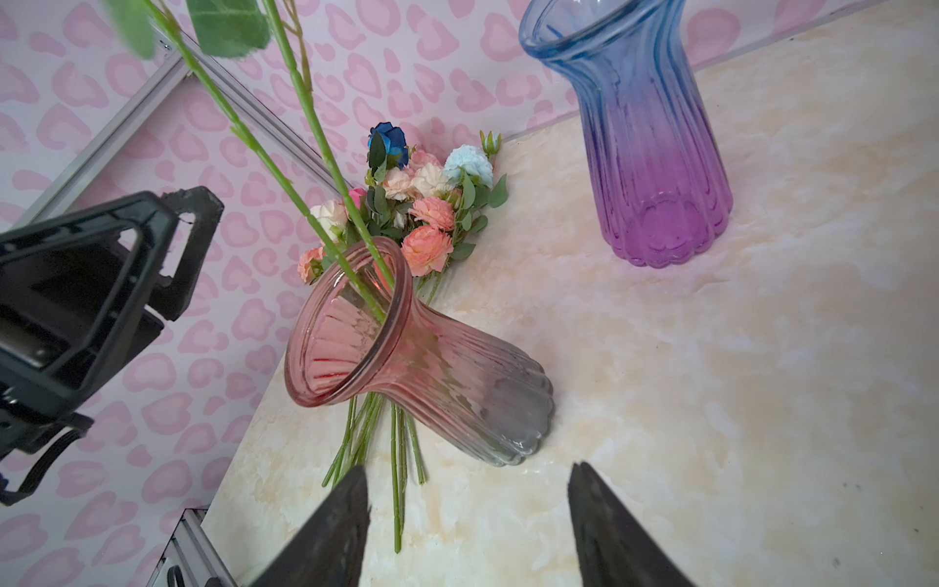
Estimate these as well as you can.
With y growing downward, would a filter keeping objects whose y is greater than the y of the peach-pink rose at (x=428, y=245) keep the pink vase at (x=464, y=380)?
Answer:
Yes
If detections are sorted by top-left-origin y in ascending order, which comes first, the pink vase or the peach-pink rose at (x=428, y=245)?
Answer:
The peach-pink rose
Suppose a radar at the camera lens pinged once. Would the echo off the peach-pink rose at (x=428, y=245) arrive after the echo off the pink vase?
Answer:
Yes
